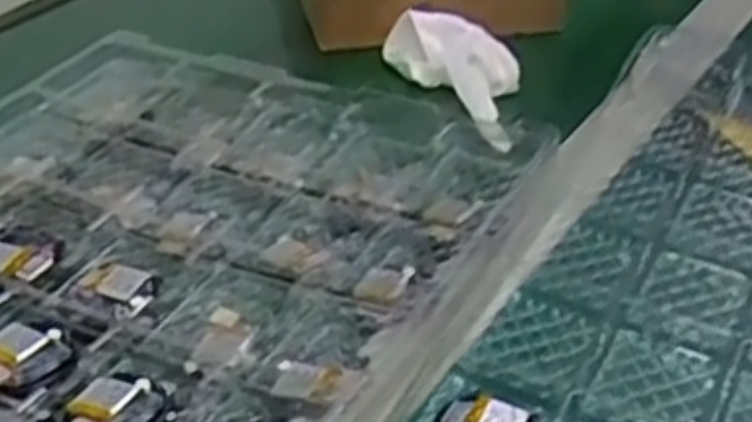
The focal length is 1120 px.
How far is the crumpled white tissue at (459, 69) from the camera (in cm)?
70.1
